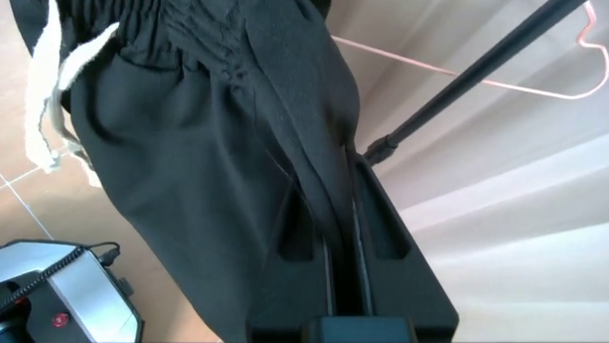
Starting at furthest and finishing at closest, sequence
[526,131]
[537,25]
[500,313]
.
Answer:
[500,313]
[526,131]
[537,25]

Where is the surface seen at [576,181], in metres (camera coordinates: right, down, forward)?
(0.496, 0.018, 0.571)

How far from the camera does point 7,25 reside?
1197mm

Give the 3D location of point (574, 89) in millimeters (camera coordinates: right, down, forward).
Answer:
(423, -128, 492)

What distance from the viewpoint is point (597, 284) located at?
0.654 meters

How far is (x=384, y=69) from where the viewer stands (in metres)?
0.812

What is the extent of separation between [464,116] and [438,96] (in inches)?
15.53

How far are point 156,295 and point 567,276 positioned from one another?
3.820 feet

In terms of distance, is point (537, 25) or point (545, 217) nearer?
point (537, 25)

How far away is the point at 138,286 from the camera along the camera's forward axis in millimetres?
1061

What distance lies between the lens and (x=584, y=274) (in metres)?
0.665

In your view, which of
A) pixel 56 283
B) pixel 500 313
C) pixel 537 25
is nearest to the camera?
pixel 537 25

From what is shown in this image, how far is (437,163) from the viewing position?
31.83 inches

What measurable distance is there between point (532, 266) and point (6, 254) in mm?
1269

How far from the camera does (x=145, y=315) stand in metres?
1.038

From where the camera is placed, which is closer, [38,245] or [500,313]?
[38,245]

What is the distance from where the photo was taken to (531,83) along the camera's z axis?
0.544 m

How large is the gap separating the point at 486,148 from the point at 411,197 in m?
0.291

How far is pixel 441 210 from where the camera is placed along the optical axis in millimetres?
863

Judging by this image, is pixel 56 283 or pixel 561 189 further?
pixel 56 283

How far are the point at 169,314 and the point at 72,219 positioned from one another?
1.502ft

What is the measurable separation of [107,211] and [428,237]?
3.554 feet

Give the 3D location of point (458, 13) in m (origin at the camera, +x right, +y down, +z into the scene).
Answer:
(0.274, -0.281, 0.563)
